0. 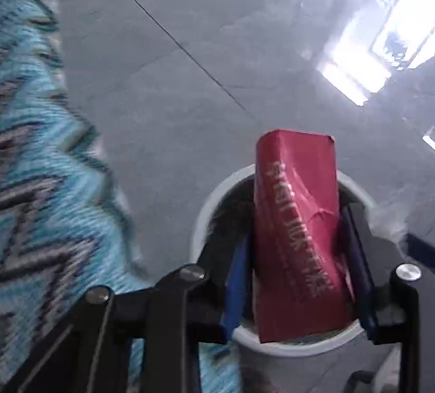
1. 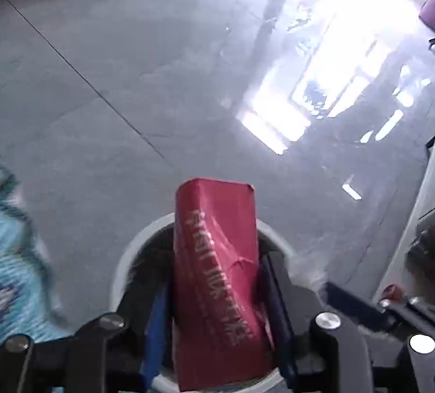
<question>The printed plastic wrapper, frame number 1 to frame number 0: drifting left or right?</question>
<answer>right</answer>
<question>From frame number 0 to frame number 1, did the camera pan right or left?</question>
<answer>right</answer>
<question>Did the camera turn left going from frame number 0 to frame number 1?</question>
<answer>no</answer>
